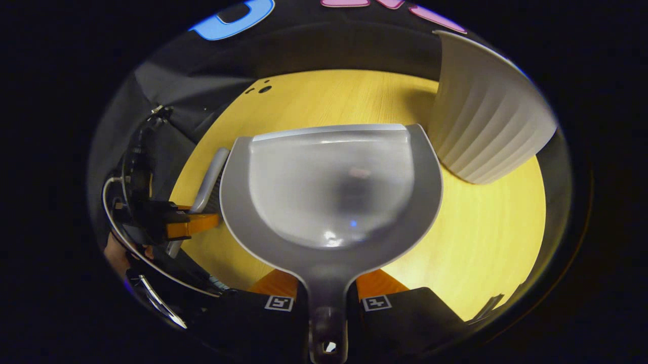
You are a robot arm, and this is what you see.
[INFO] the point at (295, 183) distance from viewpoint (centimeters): 17
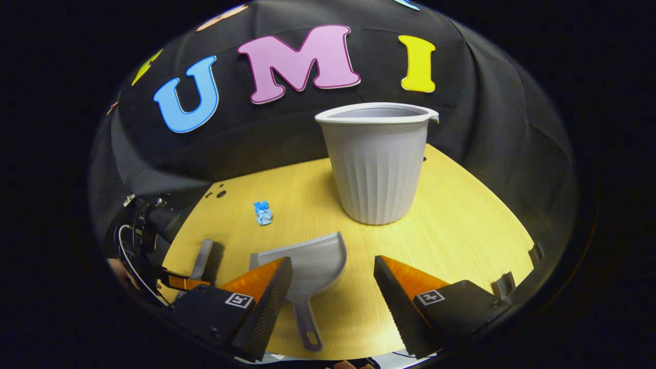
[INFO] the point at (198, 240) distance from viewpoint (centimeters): 36
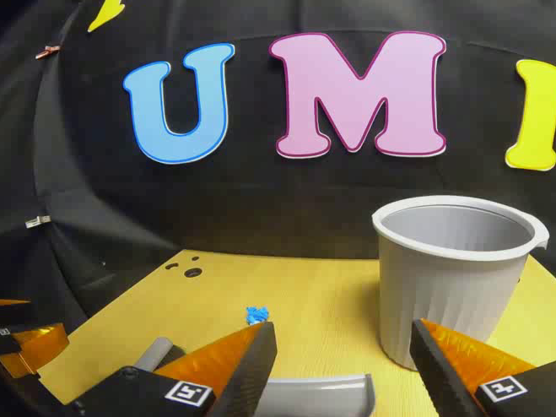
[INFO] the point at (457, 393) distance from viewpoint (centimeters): 6
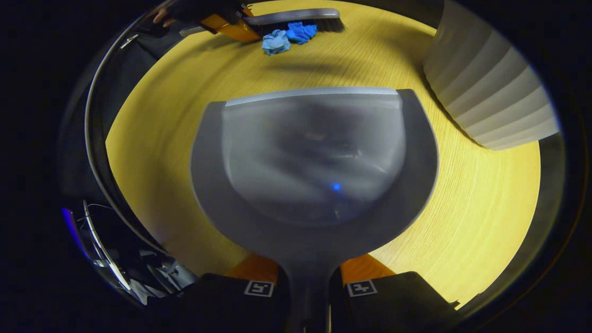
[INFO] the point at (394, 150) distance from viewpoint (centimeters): 13
